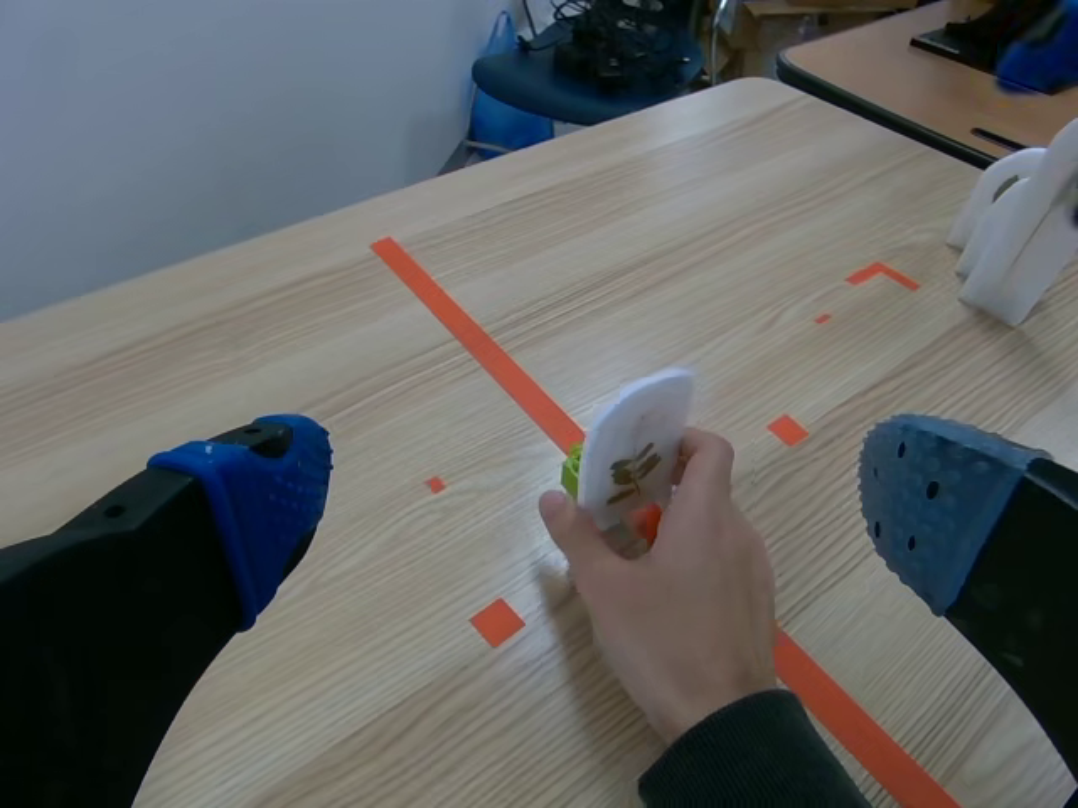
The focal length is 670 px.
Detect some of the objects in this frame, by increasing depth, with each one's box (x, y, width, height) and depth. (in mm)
- white plastic stand: [947, 120, 131, 205]; 438 mm
- black cable bundle: [522, 0, 167, 94]; 1473 mm
- blue chair: [472, 0, 232, 126]; 1493 mm
- blue plastic bag: [470, 12, 84, 146]; 1695 mm

